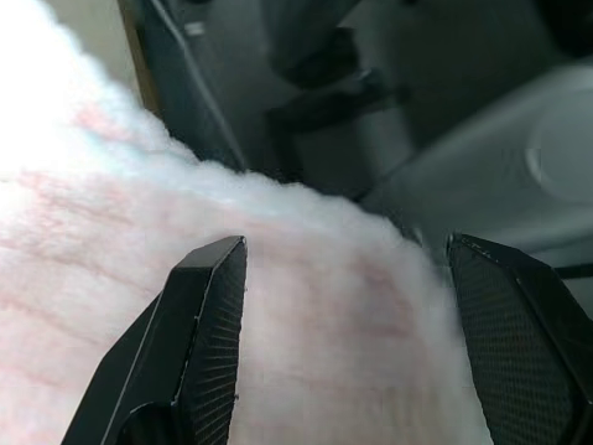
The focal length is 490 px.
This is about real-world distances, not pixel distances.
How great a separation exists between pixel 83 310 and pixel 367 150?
30.77 inches

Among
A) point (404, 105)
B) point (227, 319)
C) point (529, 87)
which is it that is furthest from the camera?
point (404, 105)

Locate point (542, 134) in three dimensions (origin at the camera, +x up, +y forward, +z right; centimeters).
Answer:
(4.4, 24.2, 12.4)

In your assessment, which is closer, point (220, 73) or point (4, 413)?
point (4, 413)

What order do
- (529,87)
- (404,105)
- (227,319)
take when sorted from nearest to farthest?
(227,319), (529,87), (404,105)

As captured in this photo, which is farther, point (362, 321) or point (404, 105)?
point (404, 105)

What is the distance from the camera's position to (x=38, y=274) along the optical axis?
11.4cm

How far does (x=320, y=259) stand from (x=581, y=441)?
0.06 m

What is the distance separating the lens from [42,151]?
0.12m

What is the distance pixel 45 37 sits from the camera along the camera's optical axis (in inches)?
5.11

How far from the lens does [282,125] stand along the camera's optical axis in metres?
0.87

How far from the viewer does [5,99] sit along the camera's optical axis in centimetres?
12.5

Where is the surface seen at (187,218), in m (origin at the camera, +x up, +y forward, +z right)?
(0.001, 0.113, -0.025)

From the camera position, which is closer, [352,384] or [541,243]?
[352,384]

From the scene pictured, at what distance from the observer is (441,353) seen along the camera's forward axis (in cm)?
10.0

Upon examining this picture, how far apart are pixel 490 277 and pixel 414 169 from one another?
10.71 inches

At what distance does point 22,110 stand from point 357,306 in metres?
0.10

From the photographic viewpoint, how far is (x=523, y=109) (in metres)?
0.25

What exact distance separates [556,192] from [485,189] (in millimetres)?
44

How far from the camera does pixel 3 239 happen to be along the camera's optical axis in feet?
0.38

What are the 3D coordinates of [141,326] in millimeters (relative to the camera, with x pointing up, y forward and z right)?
(-15, 72, -23)

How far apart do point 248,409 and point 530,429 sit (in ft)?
0.18

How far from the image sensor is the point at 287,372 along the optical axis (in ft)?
0.34
